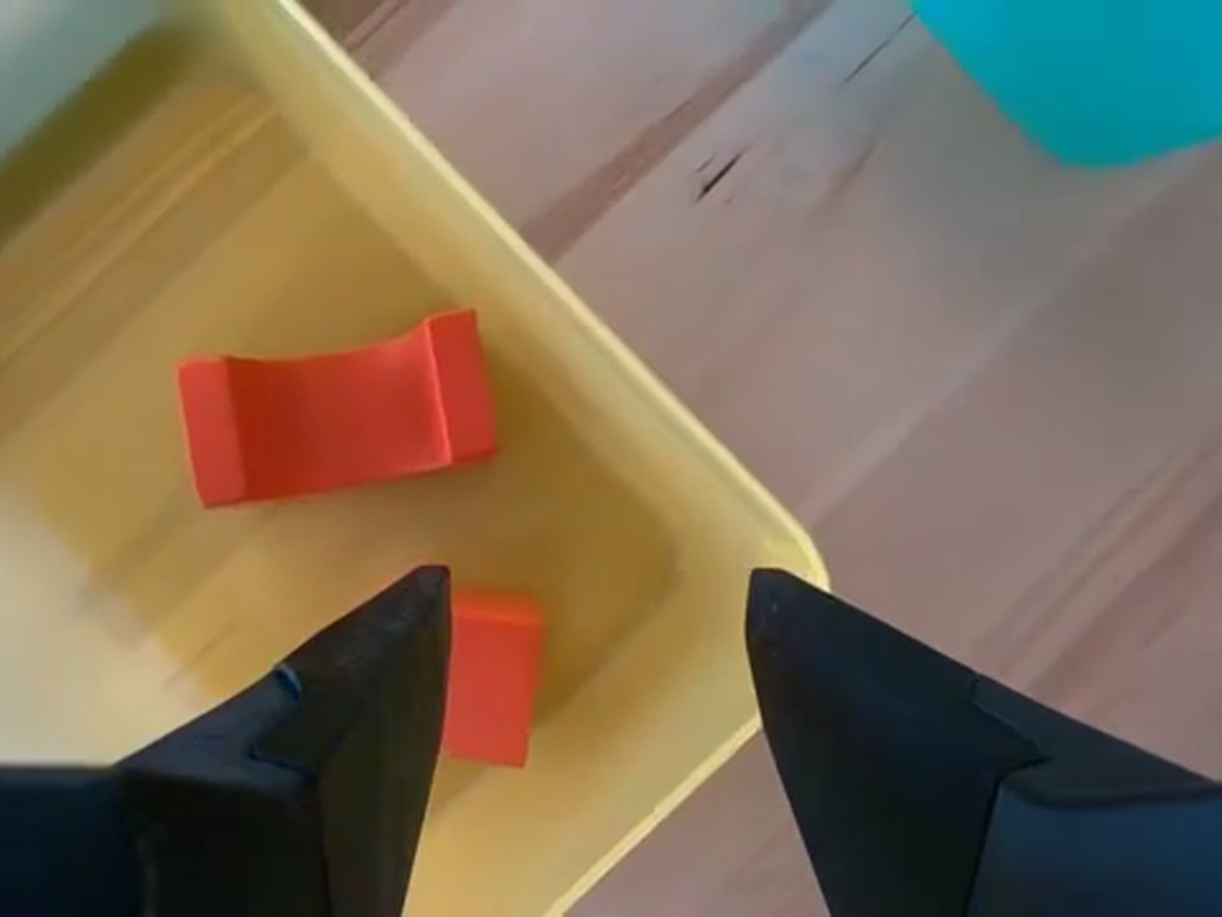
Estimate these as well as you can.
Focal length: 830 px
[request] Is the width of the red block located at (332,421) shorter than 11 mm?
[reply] No.
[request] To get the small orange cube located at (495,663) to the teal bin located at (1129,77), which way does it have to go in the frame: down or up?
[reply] Up.
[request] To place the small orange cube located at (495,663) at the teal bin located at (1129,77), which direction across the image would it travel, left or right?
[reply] Right.
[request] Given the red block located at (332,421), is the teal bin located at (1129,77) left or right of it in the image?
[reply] Right.
